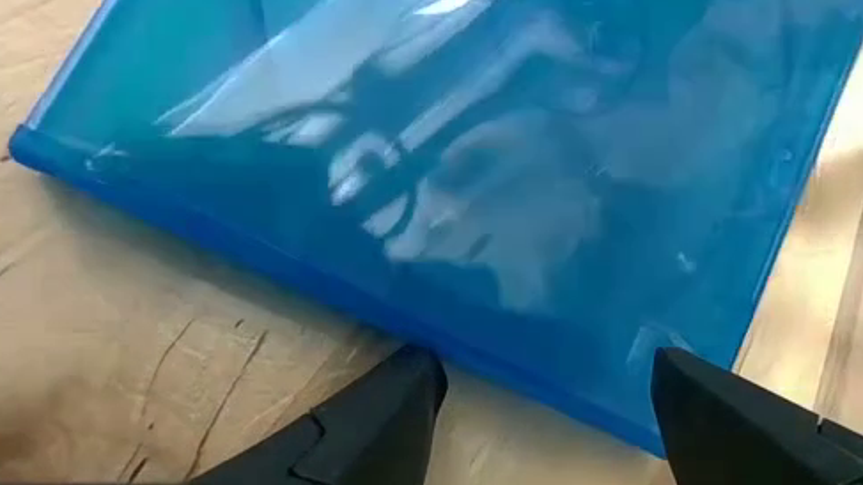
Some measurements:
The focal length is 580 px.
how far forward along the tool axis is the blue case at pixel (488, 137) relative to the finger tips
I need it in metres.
0.016 metres.

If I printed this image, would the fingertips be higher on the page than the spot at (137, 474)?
Yes.

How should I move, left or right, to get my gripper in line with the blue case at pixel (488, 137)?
Left.

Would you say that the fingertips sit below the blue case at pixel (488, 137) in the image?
Yes.

